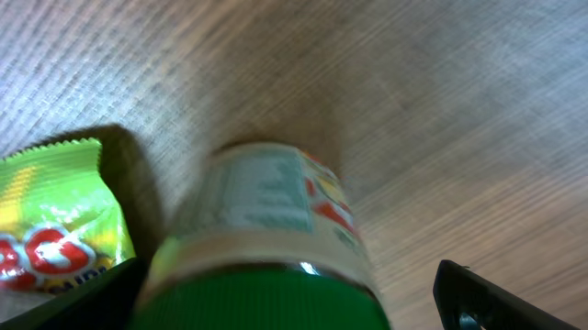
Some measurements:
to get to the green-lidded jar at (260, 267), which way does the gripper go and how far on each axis left: 0.6 cm, up: 2.8 cm and back: 2.7 cm
